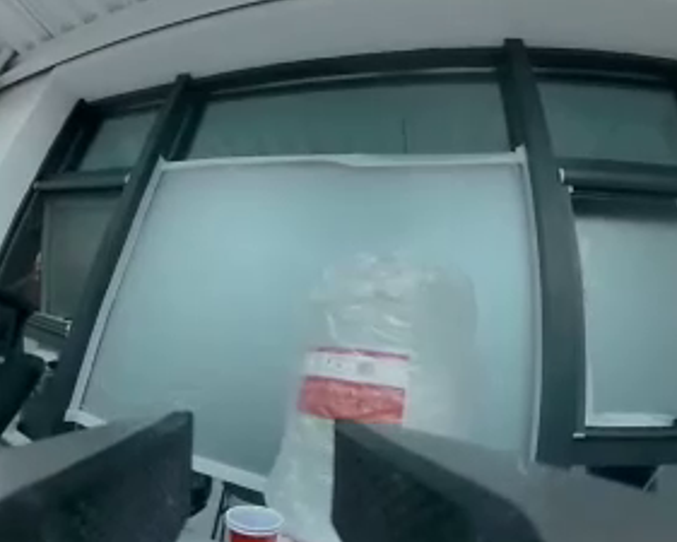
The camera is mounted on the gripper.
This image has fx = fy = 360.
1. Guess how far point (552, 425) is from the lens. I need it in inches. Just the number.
36.0
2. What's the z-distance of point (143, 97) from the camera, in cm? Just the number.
189.5
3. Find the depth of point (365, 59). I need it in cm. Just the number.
158.1
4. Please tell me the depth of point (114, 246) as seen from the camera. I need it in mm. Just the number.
1395
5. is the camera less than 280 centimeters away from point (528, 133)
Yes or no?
yes
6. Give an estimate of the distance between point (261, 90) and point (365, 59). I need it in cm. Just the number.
58.1
